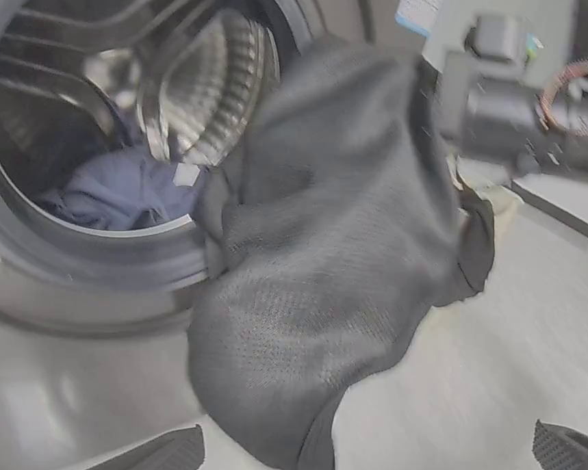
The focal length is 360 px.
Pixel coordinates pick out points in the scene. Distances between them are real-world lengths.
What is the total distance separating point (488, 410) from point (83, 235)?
78.2cm

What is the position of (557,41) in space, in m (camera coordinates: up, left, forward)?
(1.184, -1.494, 1.577)

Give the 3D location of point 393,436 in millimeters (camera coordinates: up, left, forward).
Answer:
(-365, -169, 564)

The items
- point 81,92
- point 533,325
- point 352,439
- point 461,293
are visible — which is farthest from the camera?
point 533,325

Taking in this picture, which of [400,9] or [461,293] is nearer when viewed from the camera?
[400,9]

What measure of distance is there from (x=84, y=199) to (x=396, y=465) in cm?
62.9

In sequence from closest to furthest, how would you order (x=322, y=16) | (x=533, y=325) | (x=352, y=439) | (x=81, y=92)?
(x=322, y=16) → (x=81, y=92) → (x=352, y=439) → (x=533, y=325)

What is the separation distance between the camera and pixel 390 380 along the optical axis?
682 mm

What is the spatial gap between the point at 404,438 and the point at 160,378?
43.1cm

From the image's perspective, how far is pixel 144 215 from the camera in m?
0.423

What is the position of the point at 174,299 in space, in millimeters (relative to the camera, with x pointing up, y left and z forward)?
(-70, 135, 392)

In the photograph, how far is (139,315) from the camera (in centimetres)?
37.4

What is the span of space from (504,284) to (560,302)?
25.0 centimetres

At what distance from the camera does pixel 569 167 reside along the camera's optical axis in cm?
16.7

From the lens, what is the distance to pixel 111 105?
50.3cm

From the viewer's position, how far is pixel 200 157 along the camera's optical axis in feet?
2.112

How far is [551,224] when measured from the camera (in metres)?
1.924

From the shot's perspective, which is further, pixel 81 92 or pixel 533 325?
pixel 533 325

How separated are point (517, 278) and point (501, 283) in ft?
0.404

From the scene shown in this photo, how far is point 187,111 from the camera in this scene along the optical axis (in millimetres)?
592

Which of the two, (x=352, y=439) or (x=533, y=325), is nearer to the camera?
(x=352, y=439)

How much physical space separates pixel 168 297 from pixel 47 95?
1.157 feet

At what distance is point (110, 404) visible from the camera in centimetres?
40.6
